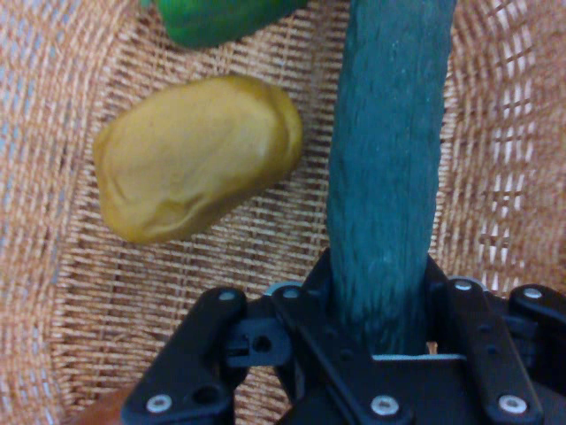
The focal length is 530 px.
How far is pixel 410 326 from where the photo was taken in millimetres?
162

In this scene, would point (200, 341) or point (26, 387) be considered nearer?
point (200, 341)

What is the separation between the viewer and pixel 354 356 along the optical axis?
0.361 ft

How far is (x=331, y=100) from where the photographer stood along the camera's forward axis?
0.25m

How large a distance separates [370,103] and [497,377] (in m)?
0.09

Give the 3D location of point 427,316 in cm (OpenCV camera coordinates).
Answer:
(4.4, 3.2, 16.4)

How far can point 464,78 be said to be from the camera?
23.6 centimetres

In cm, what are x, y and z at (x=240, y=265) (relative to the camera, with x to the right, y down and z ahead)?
(-1.9, 2.4, 24.2)

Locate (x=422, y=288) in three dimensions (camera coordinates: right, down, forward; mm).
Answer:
(43, 23, 165)

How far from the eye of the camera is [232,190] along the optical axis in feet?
0.67

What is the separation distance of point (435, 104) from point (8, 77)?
0.18 m

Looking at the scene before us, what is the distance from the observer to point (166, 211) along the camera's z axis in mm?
203

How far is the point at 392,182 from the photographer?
0.16 meters

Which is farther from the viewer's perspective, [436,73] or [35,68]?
[35,68]

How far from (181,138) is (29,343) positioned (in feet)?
0.40

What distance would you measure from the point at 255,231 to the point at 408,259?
9.5 centimetres

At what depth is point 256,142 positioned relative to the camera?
0.20 metres

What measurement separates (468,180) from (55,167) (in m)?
0.18

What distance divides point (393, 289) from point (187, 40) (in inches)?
6.02

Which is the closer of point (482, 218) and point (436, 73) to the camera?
point (436, 73)

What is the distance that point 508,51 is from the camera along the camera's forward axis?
0.734 ft
